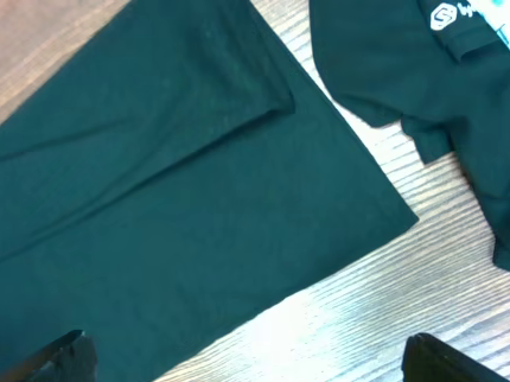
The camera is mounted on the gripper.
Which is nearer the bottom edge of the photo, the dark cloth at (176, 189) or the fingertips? The fingertips.
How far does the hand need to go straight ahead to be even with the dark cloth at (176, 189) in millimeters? Around 263 mm.
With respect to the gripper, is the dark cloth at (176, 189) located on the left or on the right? Left.
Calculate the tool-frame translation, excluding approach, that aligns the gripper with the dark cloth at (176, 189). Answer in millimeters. 69 mm left / 58 mm down.
